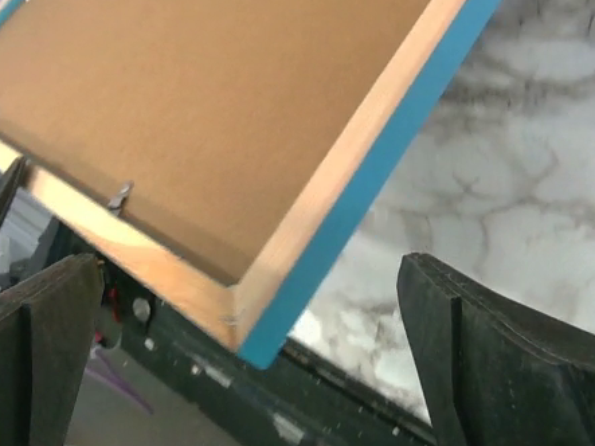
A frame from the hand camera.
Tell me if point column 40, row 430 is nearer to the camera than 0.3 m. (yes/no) Yes
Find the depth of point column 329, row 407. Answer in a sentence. I'd estimate 0.498 m.
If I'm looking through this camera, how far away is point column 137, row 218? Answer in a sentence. I'd say 0.241 m.
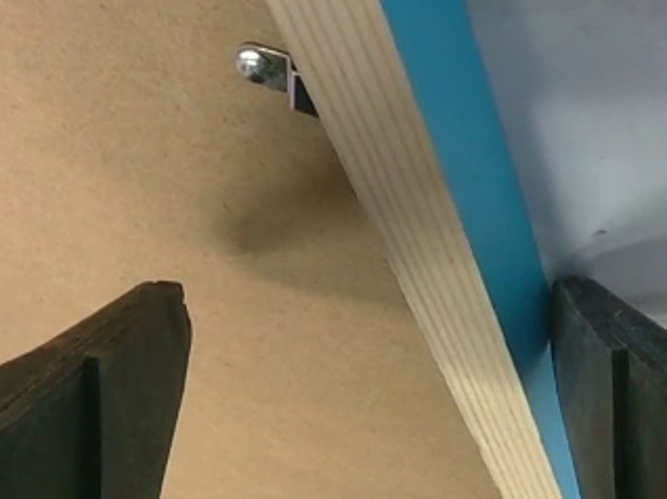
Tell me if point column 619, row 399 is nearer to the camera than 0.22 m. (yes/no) Yes
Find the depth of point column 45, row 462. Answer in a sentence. I'd estimate 0.092 m.
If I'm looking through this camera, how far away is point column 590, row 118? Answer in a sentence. I'd say 0.116 m.
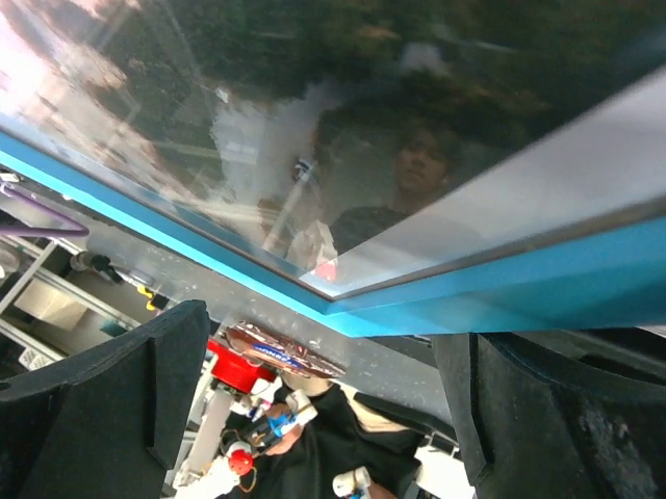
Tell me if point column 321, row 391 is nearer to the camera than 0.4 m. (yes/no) No
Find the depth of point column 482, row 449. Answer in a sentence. I'd estimate 0.099 m.
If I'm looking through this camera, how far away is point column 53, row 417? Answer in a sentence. I'd say 0.066 m.
